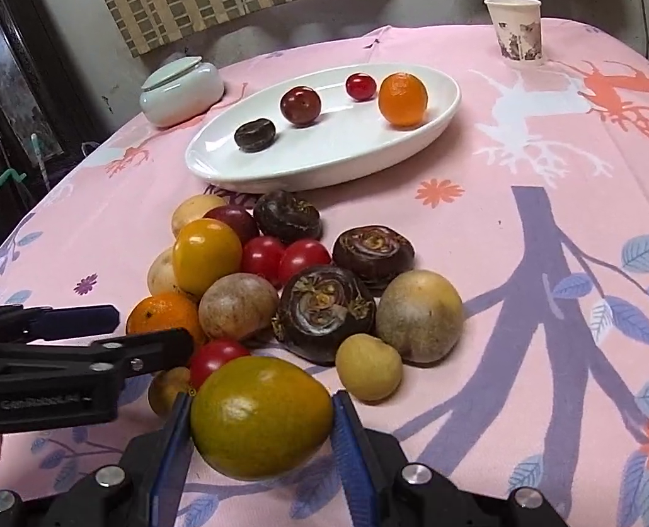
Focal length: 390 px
Estimate the extra distance from the camera to the spot at 109,272 compared with the green-orange mango-like fruit @ 261,416.
(1) 20 cm
(2) 10 cm
(3) 5 cm
1
Could you check which is nearer to the camera, the spot at 322,80 or the spot at 580,362?
(1) the spot at 322,80
(2) the spot at 580,362
2
In this picture, how far from the camera is the spot at 365,402?
(1) 28 cm
(2) 9 cm
(3) 16 cm
3
What's the as-the-crow-flies distance from the green-orange mango-like fruit @ 261,416 to the spot at 322,80?
(1) 42 cm
(2) 85 cm
1
How far into the scene is the spot at 47,11, counting from the camera?
(1) 442 cm
(2) 103 cm
(3) 912 cm
(4) 214 cm
2
Is the spot at 354,306 more than 10 cm from where the picture was taken?
(1) No
(2) Yes
2
Determine whether the spot at 4,181 is positioned at a distance of less than 200 cm from the camera.
(1) No
(2) Yes
2
